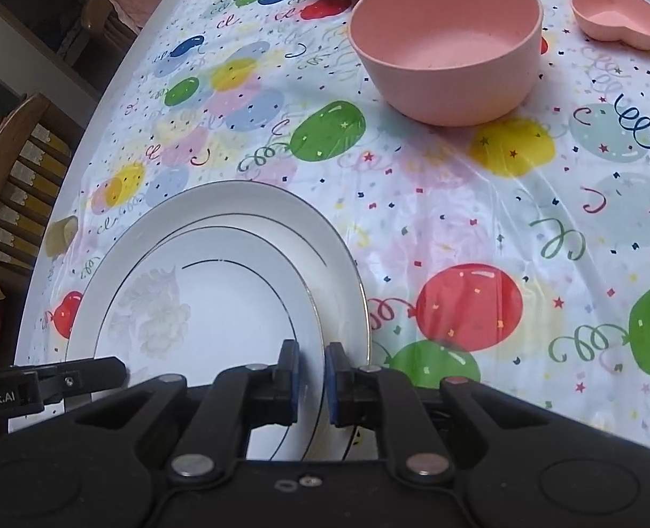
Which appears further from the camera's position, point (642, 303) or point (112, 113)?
point (112, 113)

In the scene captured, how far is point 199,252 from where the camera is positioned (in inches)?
7.82

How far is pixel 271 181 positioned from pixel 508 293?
0.16m

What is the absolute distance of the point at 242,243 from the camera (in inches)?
7.38

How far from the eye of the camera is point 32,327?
311 mm

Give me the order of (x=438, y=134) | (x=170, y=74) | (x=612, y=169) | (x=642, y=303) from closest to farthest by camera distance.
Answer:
(x=642, y=303) < (x=612, y=169) < (x=438, y=134) < (x=170, y=74)

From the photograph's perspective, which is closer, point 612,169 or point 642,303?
point 642,303

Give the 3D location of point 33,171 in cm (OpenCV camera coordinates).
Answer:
(-68.7, -21.6, 73.8)

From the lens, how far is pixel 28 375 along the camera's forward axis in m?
0.13

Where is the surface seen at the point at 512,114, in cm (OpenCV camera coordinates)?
(10.8, -8.5, 19.9)

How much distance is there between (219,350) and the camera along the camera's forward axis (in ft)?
0.59

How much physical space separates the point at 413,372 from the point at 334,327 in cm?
4.7

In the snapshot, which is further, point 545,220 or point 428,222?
point 428,222

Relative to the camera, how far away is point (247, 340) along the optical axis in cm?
17.4

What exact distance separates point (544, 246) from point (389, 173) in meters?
0.09

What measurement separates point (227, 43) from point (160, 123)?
11.0cm

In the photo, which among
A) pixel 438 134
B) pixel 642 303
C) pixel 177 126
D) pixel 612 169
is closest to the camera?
pixel 642 303

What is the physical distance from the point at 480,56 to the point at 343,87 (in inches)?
3.79

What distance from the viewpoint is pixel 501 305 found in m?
0.17

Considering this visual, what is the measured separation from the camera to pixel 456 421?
0.08 metres

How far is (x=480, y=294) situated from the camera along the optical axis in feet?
0.56

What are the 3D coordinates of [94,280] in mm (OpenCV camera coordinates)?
(-147, 11, 225)

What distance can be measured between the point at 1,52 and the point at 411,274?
226.3 centimetres
